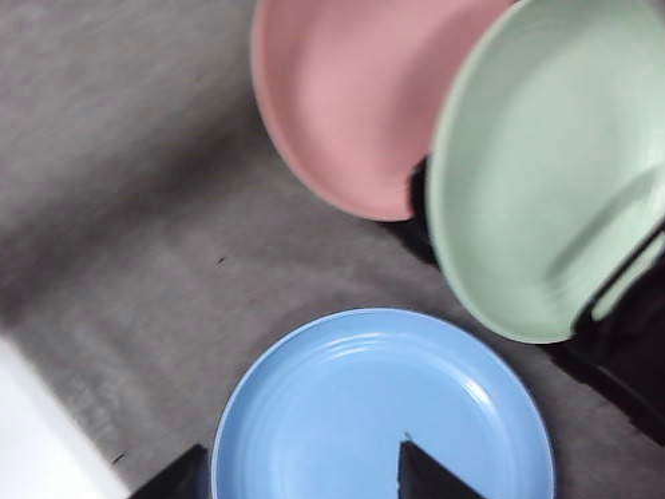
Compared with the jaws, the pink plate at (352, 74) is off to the right.
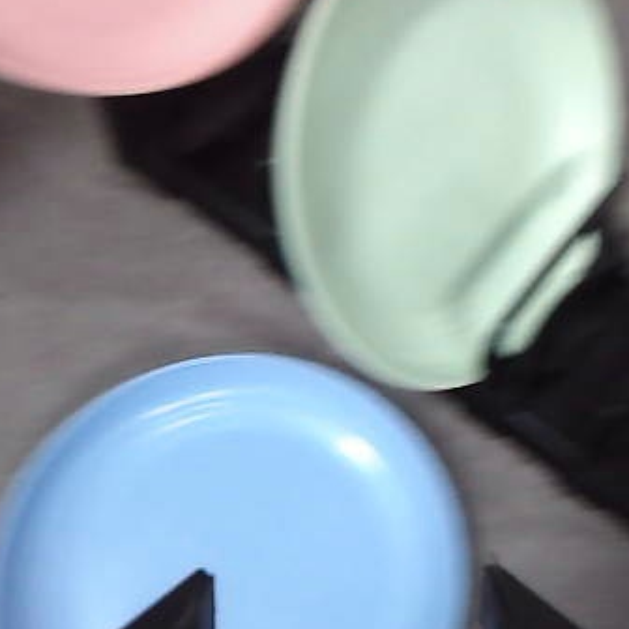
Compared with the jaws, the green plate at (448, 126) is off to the right.
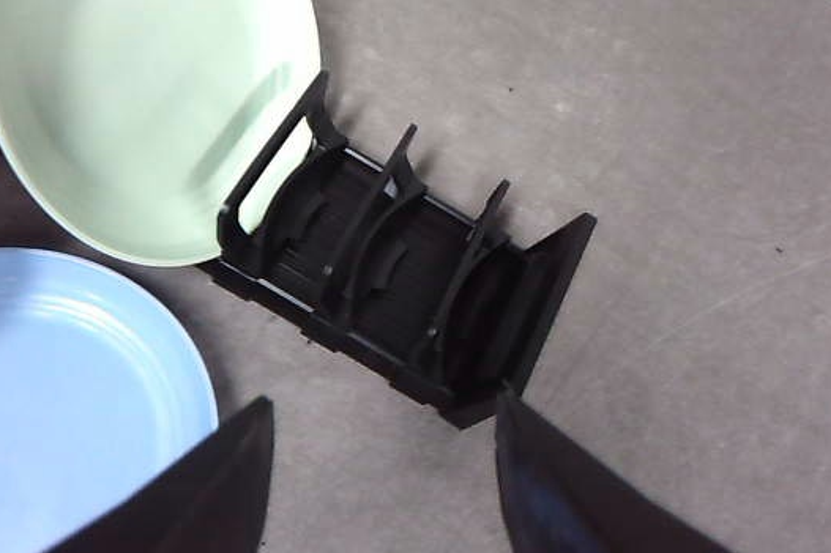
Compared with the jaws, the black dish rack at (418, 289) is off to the right.
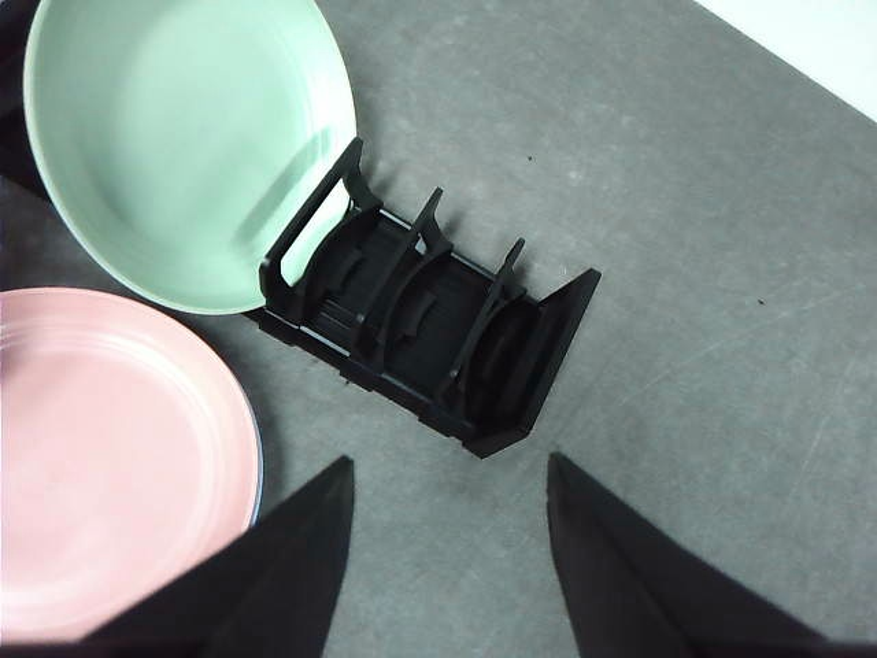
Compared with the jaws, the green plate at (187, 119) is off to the left.
